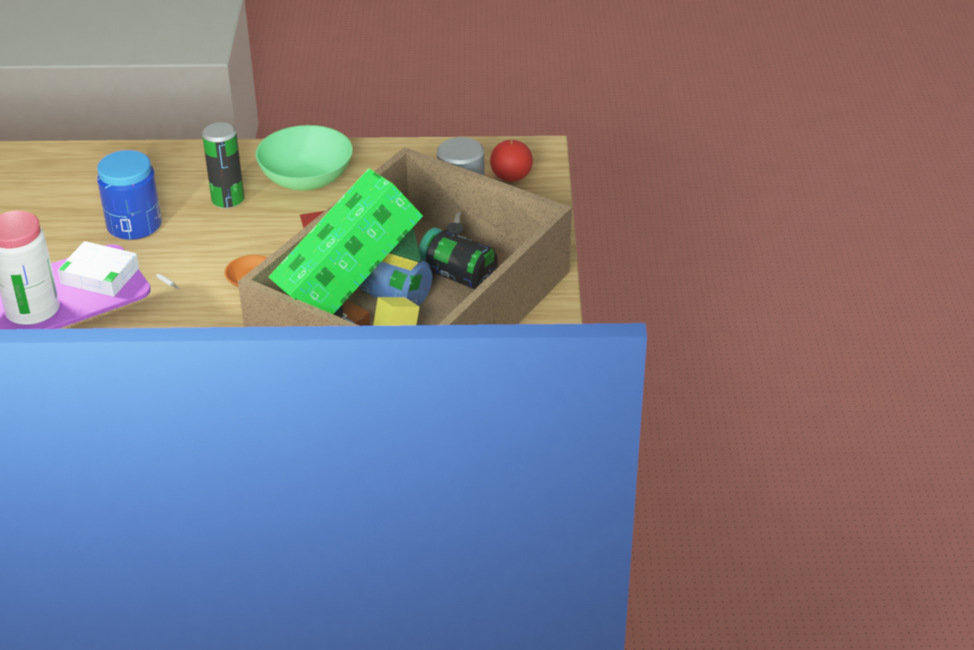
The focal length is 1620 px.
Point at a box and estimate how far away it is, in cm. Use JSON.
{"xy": [347, 243], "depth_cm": 222.6}
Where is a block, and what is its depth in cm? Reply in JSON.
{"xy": [396, 312], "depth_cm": 227.1}
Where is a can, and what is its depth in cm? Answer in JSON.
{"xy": [223, 165], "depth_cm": 253.7}
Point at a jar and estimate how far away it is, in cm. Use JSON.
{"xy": [457, 257], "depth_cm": 238.7}
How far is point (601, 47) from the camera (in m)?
4.41
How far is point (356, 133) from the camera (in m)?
4.08
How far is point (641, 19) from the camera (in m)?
4.53
